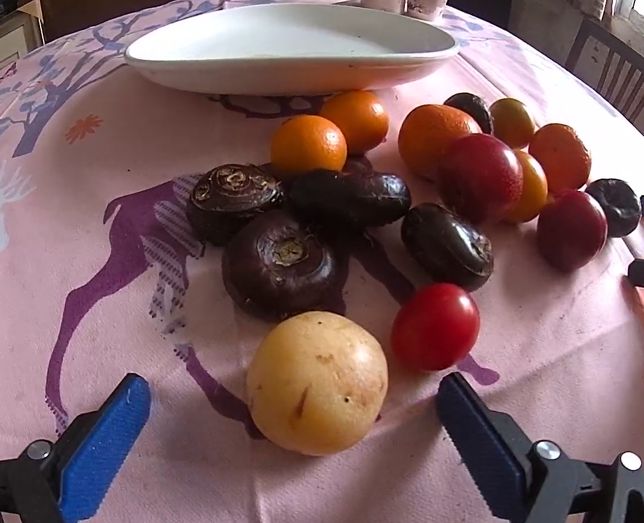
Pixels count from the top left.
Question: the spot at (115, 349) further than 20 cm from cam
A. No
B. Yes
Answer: A

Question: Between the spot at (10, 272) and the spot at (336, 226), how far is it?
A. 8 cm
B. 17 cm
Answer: B

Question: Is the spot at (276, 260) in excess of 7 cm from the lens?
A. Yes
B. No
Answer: A

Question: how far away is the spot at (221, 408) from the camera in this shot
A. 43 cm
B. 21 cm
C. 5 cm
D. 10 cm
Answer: D

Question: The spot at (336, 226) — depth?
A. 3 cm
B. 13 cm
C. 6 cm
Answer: B

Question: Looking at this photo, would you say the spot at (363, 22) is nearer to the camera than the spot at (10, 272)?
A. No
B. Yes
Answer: A

